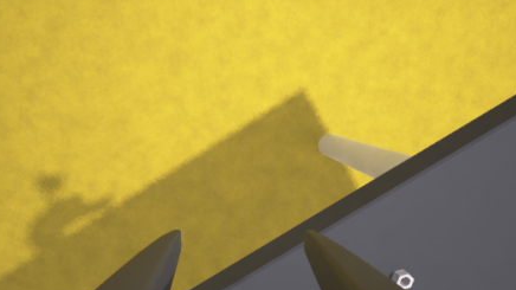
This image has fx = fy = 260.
Per the wrist feed, pointing the jaws at the nut needs a move down.
Right now, the point at 424,288 is 177 millimeters from the gripper tips.
Laterally, the nut lies away from the gripper tips by 138 millimeters to the right.
